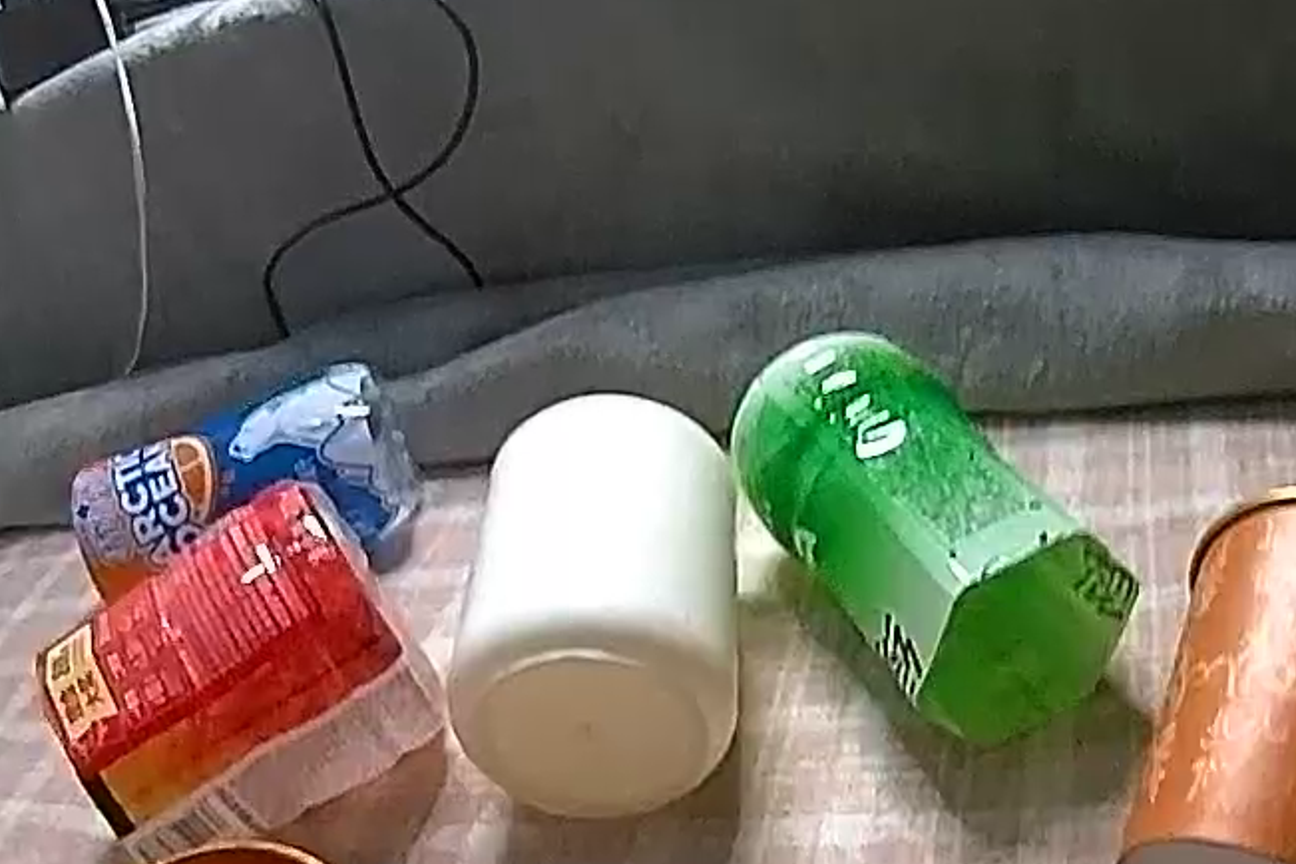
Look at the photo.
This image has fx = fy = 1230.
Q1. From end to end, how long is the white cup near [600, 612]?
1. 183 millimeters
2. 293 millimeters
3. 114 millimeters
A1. 3

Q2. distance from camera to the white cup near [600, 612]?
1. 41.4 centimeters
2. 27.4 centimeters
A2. 2

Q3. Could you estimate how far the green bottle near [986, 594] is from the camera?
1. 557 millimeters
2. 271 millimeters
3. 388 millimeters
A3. 2

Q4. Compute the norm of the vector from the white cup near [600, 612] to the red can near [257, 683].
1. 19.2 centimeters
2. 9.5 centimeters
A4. 2

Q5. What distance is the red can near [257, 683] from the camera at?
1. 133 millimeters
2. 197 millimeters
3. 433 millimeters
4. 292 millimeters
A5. 4

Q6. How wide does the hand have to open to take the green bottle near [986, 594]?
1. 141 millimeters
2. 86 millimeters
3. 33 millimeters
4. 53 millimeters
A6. 4

